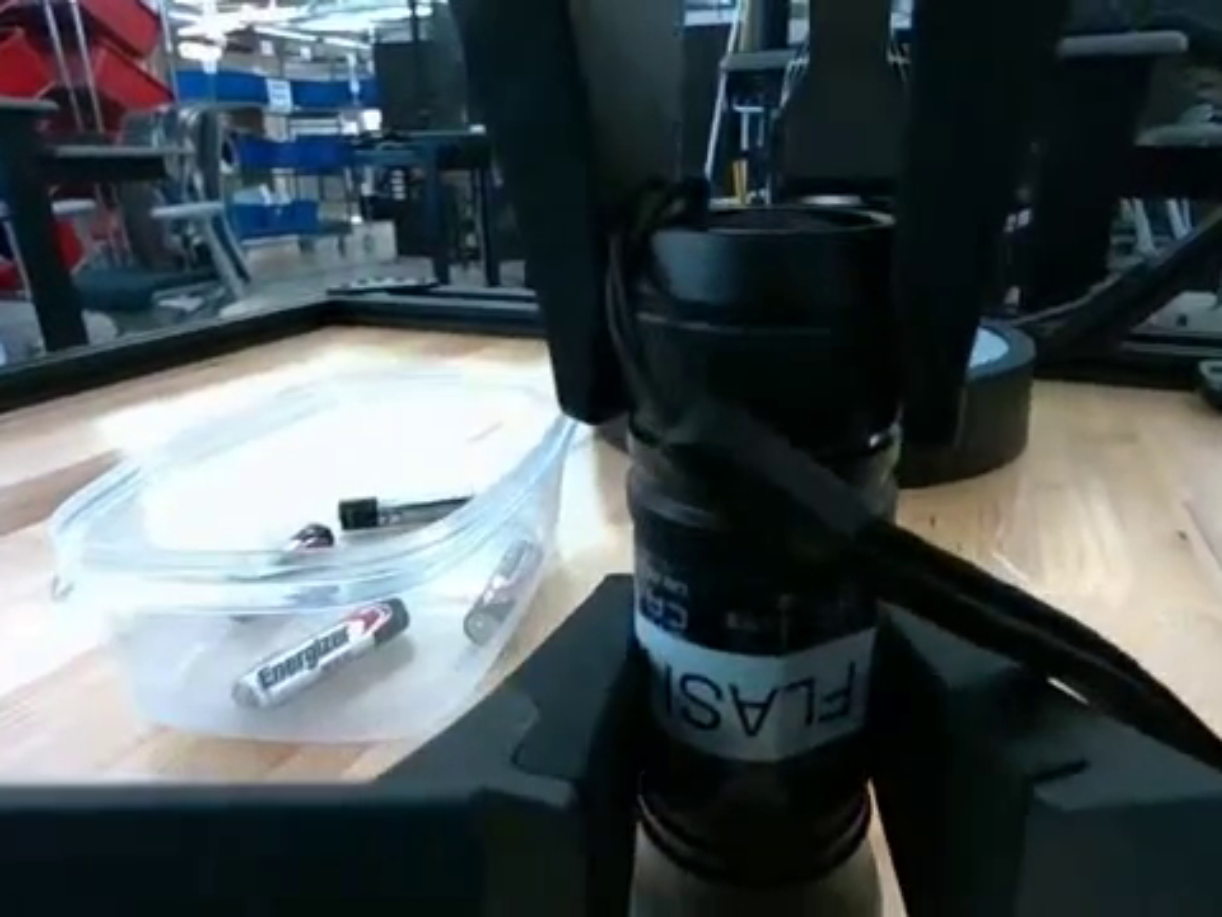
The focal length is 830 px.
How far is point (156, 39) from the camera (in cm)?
314.8
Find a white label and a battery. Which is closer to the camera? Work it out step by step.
White label: pixel (754, 709), depth ≈ 7.8 cm
Battery: pixel (291, 671), depth ≈ 18.1 cm
Comparison: 7.8 < 18.1
Answer: white label
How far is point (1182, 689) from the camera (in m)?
0.18
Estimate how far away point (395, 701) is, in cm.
18.2
